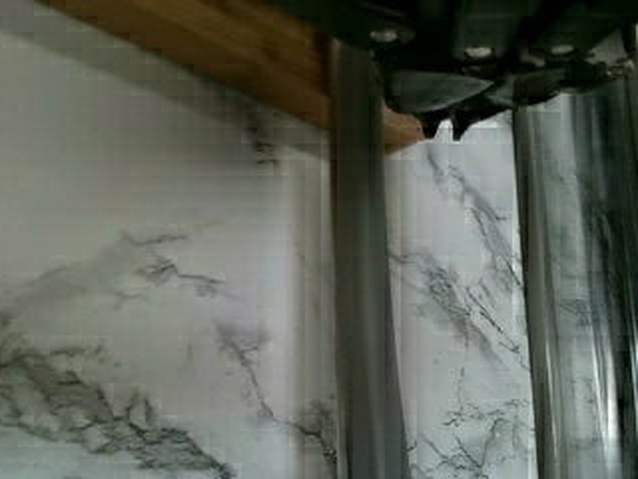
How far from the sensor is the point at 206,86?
0.20 meters

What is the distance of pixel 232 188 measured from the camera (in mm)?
204

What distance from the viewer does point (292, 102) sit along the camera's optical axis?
0.22 metres

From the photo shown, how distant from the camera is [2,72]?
0.551ft

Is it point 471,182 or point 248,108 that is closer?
point 248,108

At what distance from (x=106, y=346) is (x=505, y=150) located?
0.21m

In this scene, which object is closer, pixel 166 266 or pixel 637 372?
pixel 166 266

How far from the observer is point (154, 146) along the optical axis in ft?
0.62

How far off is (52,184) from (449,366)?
0.16 meters

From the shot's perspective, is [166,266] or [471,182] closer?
[166,266]

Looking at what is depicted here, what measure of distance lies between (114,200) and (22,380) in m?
0.05

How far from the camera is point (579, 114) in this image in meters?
0.33

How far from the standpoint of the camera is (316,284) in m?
0.22

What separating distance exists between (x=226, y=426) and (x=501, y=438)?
0.427 feet

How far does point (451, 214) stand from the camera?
0.27 meters

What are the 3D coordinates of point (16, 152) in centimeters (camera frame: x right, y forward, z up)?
(-8.0, 16.7, 2.3)

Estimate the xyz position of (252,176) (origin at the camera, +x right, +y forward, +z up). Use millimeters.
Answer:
(-23, 209, 21)

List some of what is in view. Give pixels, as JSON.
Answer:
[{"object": "handle bar", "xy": [365, 300]}]
